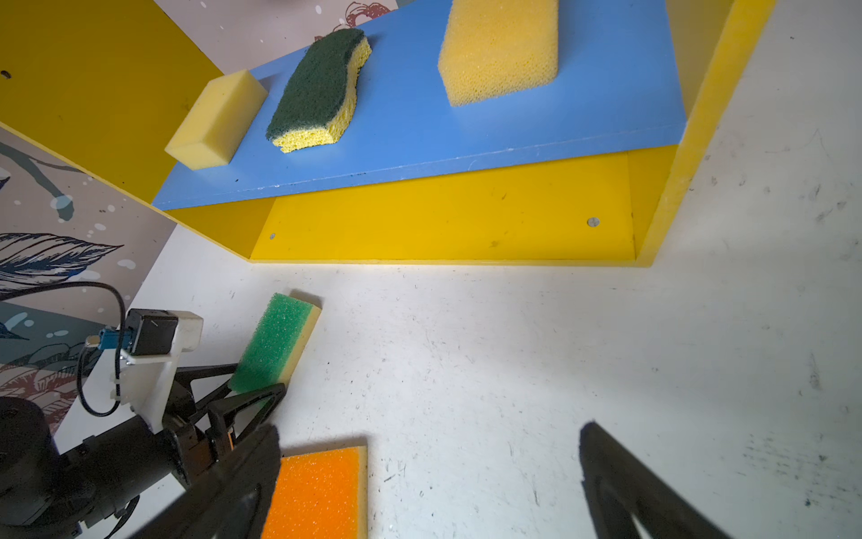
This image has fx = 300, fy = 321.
<question>Is the claim 'the yellow sponge at (498, 53) is nearer the camera than the green-topped sponge at (274, 351)' true?
[a] yes [b] no</question>
<answer>[a] yes</answer>
<question>Would the green-topped sponge at (274, 351) take up more of the picture if it were relocated to the yellow sponge at (498, 53)'s position?
[a] yes [b] no</question>
<answer>[a] yes</answer>
<question>If the green-topped sponge at (274, 351) were turned to face toward the yellow sponge at (498, 53), which way would it face in the image, left or right?
[a] left [b] right</question>
<answer>[b] right</answer>
<question>If the yellow sponge at (498, 53) and the orange-topped sponge at (318, 508) swapped places, on which side of the yellow sponge at (498, 53) would the orange-topped sponge at (318, 508) then be in the image, left or right?
[a] right [b] left</question>
<answer>[a] right</answer>
